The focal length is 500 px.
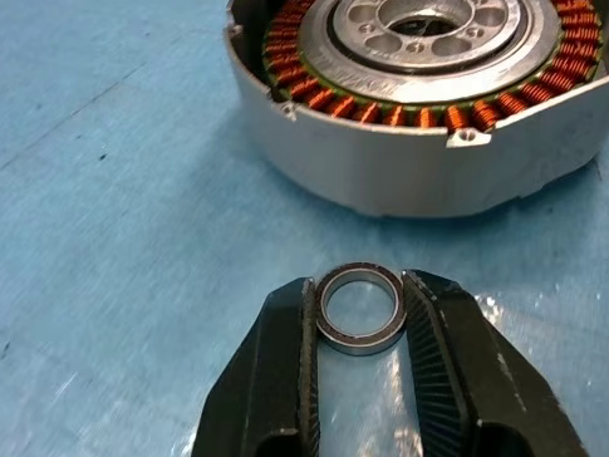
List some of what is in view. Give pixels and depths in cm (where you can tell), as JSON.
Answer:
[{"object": "small metal ring", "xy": [362, 310]}, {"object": "pale hub", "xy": [423, 13], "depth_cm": 12.6}]

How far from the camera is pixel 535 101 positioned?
10.0 centimetres

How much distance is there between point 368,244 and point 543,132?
44 mm

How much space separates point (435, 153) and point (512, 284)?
3.7 centimetres

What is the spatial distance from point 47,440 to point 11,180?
7.9cm

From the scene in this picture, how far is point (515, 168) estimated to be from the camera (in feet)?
0.319

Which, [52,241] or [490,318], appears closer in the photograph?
[490,318]

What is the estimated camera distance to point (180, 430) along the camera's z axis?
9.6cm

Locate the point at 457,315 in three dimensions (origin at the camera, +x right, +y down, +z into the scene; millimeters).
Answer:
(25, 14, 79)

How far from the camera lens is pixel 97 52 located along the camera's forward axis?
0.179m

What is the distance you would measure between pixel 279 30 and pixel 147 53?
0.070 m

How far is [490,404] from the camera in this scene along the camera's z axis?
0.204 ft

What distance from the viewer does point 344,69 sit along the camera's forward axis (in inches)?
4.40

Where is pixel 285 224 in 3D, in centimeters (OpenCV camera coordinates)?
(-0.4, -0.1, 12.2)

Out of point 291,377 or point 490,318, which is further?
point 490,318

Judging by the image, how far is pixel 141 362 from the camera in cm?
10.6

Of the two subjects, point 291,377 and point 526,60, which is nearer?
point 291,377

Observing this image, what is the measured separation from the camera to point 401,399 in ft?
0.310
